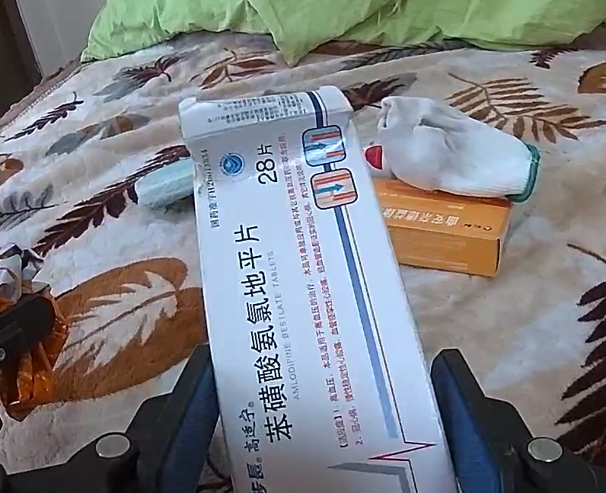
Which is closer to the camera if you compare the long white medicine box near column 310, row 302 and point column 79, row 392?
long white medicine box near column 310, row 302

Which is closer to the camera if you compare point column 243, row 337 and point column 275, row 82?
point column 243, row 337

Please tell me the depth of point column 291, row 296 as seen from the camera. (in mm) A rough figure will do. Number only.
115

